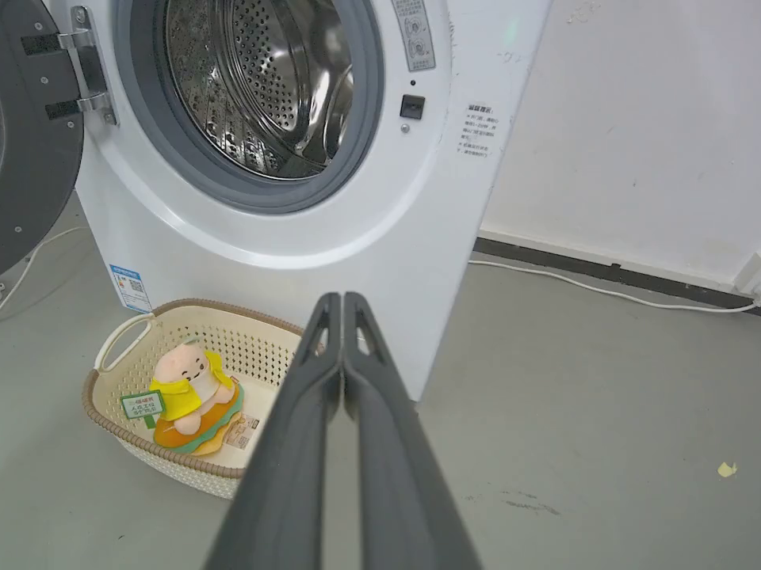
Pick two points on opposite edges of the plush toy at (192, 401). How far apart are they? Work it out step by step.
Actual span: about 13.4 cm
Edges: (153, 377), (229, 424)
Span in the image = sqrt((229 - 153)^2 + (424 - 377)^2) = 89 px
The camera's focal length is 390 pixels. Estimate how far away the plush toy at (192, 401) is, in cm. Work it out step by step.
Depth = focal length * actual span / span in the image = 390 * 13.4 / 89 = 58.7 cm
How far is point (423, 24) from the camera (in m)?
0.345
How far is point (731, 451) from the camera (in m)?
0.615
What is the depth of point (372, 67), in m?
0.382
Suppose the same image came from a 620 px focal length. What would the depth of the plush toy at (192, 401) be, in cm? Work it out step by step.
Depth = focal length * actual span / span in the image = 620 * 13.4 / 89 = 93.3 cm
